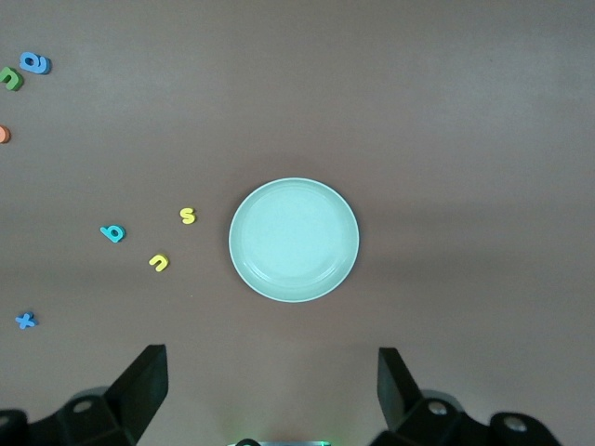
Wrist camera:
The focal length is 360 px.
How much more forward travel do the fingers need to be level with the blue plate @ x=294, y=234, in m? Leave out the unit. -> 0.408
